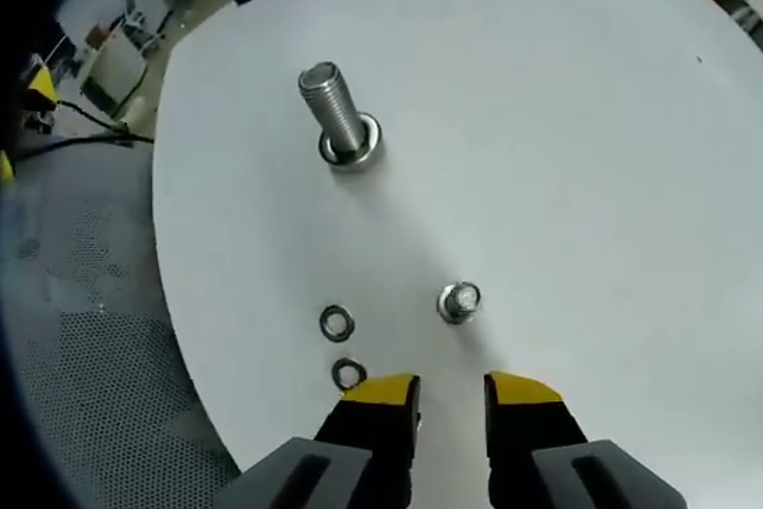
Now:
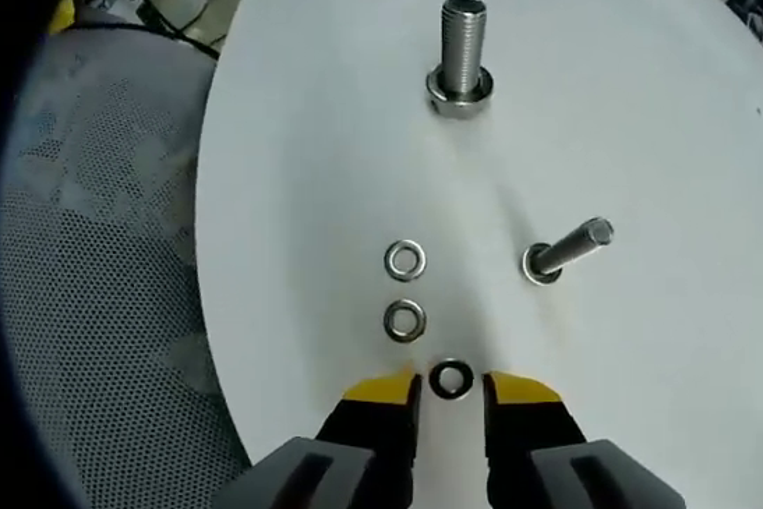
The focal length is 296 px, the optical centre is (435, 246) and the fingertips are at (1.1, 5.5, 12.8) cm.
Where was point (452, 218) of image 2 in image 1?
[369, 275]
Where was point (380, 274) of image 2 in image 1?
[318, 338]
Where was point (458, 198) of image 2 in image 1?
[370, 254]
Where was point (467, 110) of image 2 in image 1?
[363, 164]
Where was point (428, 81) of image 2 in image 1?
[322, 145]
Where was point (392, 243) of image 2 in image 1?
[323, 309]
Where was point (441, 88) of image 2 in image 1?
[333, 150]
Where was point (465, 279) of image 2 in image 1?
[392, 328]
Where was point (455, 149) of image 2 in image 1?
[360, 206]
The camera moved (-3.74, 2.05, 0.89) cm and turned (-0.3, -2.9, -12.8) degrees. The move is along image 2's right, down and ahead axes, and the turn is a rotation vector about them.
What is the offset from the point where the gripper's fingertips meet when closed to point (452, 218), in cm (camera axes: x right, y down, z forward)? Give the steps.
Same point in image 1: (369, 275)
Lens distortion: small
With the camera's turn undone = (369, 275) rotated by (0.3, 2.9, 12.8) degrees = (380, 260)
Shift in x = 380 - 452 = -72 px
Pixels from centre = 380 - 435 = -55 px
Depth = (focal length * move right - pixels from centre * move ahead) / shift = (296 * (-3.74) - (-55) * 0.89) / (-72) = (-1107.04 - (-48.95)) / (-72) = -1058.09 / (-72) = 14.7 cm
Right of the camera = (x - centre x) * depth / focal length = (452 - 435) * 14.7 / 296 = 0.8 cm
Down from the camera = (y - centre y) * depth / focal length = (218 - 246) * 14.7 / 296 = -1.4 cm
From the fingertips = (right, down, depth) - fingertips = (0.8, -1.4, 14.7) - (1.1, 5.5, 12.8) = (-0.3, -6.9, 1.9) cm
Would closing now pinch that exact spot? no
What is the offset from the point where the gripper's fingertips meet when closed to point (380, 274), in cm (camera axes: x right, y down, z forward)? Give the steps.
Same point in image 1: (318, 338)
Lens distortion: too large to triangulate
Depth: about 13.6 cm
Right of the camera = (x - centre x) * depth / focal length = (380 - 435) * 13.6 / 296 = -2.5 cm
Down from the camera = (y - centre y) * depth / focal length = (274 - 246) * 13.6 / 296 = 1.3 cm
From the fingertips = (right, down, depth) - fingertips = (-2.5, 1.3, 13.6) - (1.1, 5.5, 12.8) = (-3.6, -4.2, 0.8) cm
Would closing now pinch that exact spot? no
